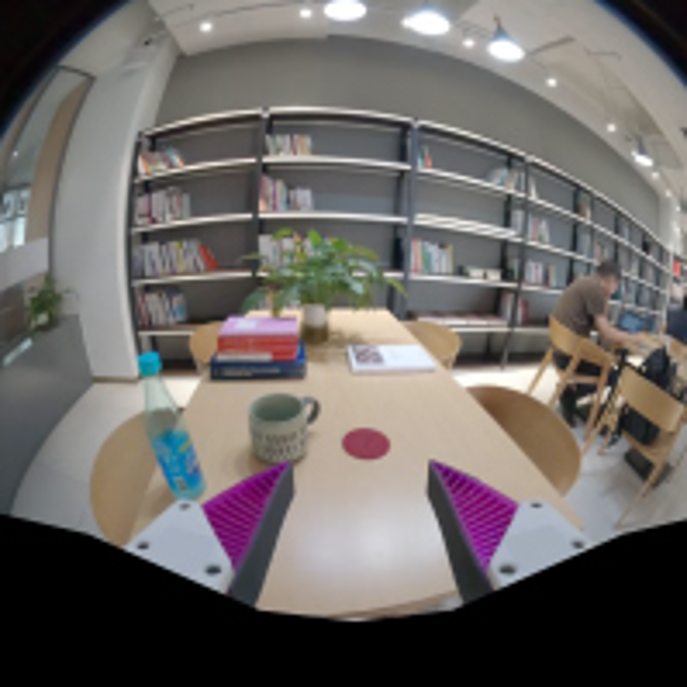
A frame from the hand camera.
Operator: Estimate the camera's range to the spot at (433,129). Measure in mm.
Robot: 1817
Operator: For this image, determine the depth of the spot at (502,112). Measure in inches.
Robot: 76.2
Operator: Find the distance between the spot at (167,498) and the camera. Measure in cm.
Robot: 36.4
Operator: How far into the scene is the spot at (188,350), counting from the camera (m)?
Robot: 2.488
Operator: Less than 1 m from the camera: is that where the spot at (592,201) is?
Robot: no
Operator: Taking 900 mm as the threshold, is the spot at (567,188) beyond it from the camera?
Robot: yes
